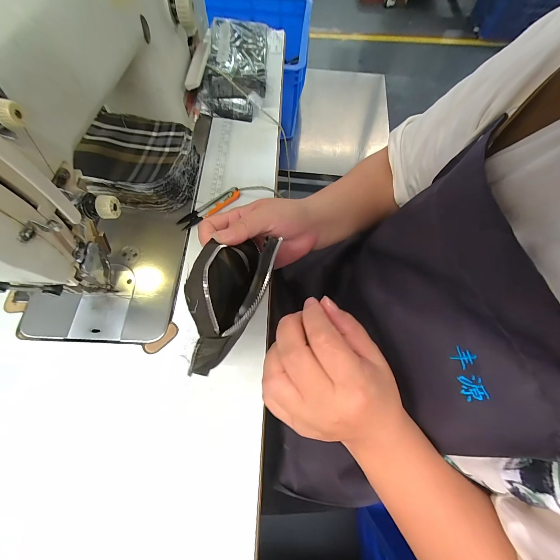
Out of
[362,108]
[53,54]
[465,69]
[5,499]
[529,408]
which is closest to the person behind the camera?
[529,408]

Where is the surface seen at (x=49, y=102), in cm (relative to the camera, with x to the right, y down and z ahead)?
(-17.9, -13.8, 20.0)

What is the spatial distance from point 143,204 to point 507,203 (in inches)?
15.99

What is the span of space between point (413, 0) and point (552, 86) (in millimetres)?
2616

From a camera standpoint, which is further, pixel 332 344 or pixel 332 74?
pixel 332 74

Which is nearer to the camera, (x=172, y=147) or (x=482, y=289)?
(x=482, y=289)

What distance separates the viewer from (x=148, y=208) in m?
0.370

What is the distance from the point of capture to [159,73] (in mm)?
340

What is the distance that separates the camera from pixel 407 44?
1.676 meters

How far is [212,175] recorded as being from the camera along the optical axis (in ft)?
1.338

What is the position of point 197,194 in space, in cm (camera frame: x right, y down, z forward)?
(-12.5, -12.9, 38.9)

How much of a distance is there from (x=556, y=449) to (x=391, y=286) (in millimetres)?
148

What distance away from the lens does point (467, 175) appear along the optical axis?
7.29 inches

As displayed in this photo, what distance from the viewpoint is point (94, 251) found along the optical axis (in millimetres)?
273

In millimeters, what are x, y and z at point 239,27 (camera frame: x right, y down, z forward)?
(-68, -423, 431)

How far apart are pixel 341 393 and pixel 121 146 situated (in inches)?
16.59

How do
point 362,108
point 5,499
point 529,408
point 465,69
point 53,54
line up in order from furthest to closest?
point 465,69, point 362,108, point 5,499, point 53,54, point 529,408

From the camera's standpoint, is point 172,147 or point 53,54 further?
point 172,147

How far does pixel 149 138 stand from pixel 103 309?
24.7 centimetres

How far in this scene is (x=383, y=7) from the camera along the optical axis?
1788mm

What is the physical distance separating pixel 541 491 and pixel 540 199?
178 millimetres

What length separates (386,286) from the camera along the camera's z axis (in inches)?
10.30

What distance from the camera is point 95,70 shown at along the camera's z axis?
238 millimetres
